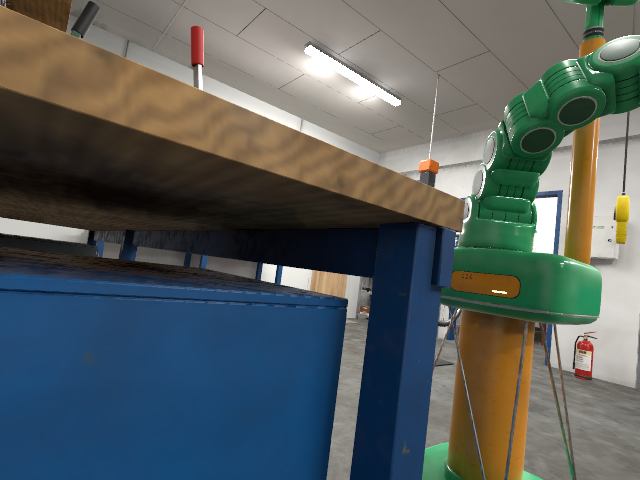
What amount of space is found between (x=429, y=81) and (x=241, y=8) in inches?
85.33

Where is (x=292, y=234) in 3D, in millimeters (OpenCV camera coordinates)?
(-50, -10, 661)

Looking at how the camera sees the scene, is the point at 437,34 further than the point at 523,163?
Yes

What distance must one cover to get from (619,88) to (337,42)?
3.49 m

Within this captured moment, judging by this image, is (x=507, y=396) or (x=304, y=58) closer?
(x=507, y=396)

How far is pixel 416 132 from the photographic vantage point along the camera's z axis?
5.63 metres

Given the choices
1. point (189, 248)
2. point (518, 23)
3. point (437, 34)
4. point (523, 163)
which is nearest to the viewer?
point (523, 163)

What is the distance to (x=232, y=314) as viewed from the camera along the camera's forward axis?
0.36m

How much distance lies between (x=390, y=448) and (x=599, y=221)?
15.416 feet

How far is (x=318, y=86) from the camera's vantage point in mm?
4609

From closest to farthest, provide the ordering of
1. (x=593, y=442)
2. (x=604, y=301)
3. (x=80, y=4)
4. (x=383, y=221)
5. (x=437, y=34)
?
1. (x=383, y=221)
2. (x=593, y=442)
3. (x=437, y=34)
4. (x=80, y=4)
5. (x=604, y=301)

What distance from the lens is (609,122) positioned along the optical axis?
13.382ft

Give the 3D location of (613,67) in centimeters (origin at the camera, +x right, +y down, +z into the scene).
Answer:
(51.8, -30.4, 63.9)

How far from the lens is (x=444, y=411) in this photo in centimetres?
225.9

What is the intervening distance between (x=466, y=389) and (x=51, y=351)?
30.99 inches

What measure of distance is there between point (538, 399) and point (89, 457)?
3.31 meters

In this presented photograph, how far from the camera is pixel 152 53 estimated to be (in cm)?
430.1

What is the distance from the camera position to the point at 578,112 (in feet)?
2.27

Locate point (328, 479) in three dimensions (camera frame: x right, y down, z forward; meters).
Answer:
(0.032, 0.897, 1.357)

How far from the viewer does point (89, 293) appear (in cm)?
28.8

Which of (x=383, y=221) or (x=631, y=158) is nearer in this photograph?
(x=383, y=221)

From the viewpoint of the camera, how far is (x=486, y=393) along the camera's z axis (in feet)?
2.77

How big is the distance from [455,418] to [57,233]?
4220 mm
